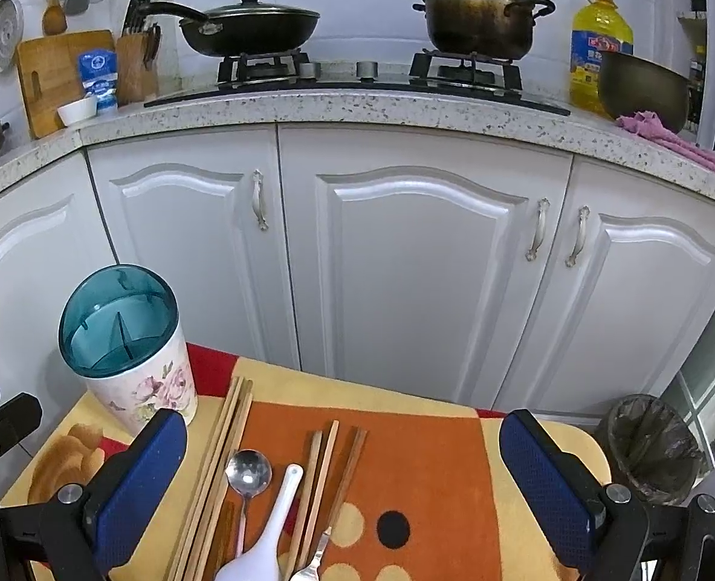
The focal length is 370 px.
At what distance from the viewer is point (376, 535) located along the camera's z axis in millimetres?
251

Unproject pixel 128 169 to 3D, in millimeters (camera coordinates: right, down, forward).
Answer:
(-440, -242, 598)

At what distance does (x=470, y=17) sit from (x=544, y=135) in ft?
1.018

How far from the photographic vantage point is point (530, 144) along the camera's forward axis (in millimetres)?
454

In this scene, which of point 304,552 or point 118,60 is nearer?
point 304,552

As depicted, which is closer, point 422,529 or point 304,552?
point 304,552

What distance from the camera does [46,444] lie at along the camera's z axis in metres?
0.282

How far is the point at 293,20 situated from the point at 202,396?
713 millimetres

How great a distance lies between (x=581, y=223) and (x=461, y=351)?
13.13 inches

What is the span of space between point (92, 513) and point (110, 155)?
2.473 ft

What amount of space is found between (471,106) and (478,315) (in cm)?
36.3

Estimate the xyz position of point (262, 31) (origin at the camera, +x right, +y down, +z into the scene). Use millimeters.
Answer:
(-182, -523, 597)

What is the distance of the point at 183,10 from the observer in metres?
0.461

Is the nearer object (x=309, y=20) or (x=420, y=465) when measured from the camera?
(x=420, y=465)

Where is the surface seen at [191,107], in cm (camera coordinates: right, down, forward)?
(-25.4, -29.0, 48.9)

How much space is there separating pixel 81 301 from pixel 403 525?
357 millimetres

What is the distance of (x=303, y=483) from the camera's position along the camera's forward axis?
0.289 meters

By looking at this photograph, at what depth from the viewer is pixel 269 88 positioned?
517 mm

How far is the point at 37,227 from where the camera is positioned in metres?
0.504

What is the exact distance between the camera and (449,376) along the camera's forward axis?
2.450 ft

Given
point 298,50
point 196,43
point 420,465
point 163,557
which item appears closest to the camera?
point 163,557

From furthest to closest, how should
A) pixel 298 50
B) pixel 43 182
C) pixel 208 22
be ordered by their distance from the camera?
pixel 298 50 → pixel 208 22 → pixel 43 182

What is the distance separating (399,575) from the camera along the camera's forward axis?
22.2 cm
